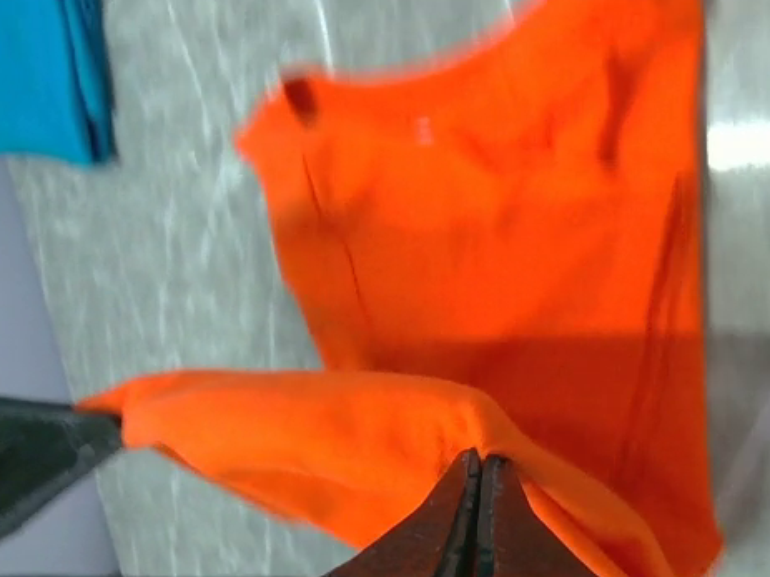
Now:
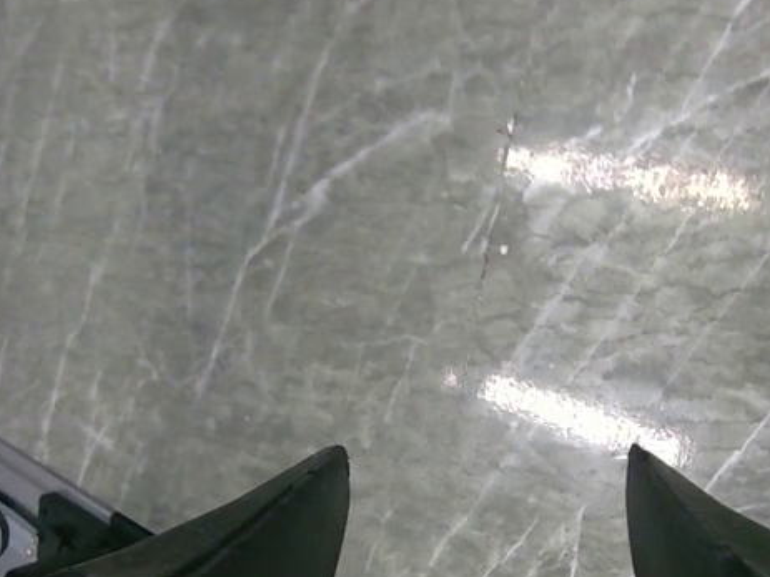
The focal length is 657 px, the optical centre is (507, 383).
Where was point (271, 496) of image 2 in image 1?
on the gripper
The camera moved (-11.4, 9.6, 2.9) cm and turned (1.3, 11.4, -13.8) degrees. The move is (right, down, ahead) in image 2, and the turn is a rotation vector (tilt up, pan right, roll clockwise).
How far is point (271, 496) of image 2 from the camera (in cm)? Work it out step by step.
Same point in image 1: it moves with the camera, so can't triangulate
Depth: about 11.2 cm
